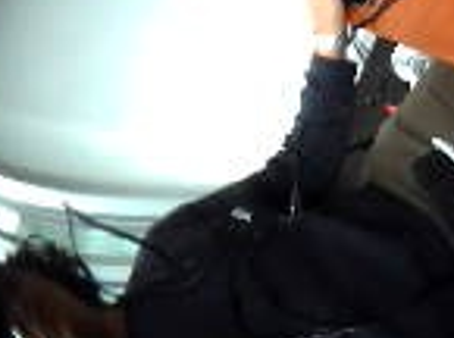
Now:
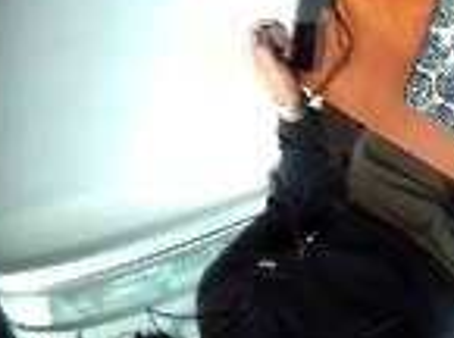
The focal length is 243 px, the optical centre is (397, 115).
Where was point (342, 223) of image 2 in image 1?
[349, 196]
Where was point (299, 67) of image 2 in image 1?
[352, 1]
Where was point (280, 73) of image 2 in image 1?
[332, 0]
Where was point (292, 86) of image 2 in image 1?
[340, 17]
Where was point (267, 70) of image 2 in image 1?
out of view
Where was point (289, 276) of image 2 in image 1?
[265, 236]
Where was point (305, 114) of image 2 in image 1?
[339, 55]
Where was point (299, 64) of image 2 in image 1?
out of view
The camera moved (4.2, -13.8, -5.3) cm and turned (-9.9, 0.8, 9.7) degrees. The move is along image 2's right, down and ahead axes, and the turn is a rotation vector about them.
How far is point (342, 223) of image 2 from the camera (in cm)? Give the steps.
Same point in image 1: (349, 196)
Lens distortion: too large to triangulate
Estimated depth ≈ 44.9 cm
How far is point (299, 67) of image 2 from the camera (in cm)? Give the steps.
Same point in image 1: (352, 1)
Lens distortion: too large to triangulate
Estimated depth ≈ 37.2 cm
